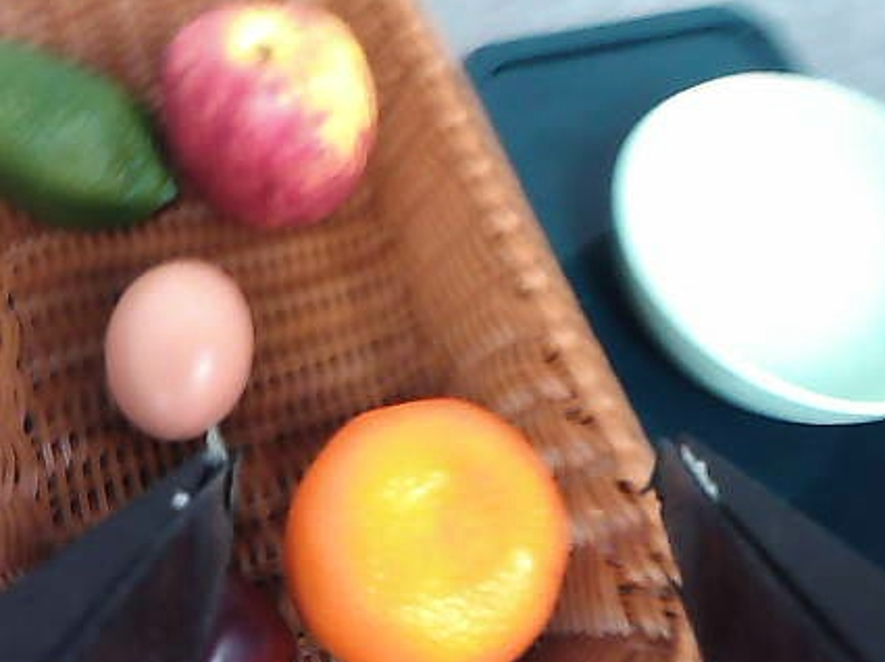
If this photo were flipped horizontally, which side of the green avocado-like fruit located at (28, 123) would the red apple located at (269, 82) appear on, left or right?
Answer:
left
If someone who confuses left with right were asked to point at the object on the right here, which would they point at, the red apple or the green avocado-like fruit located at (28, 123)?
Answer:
the green avocado-like fruit
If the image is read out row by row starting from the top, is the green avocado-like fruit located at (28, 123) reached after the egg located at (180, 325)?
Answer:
no
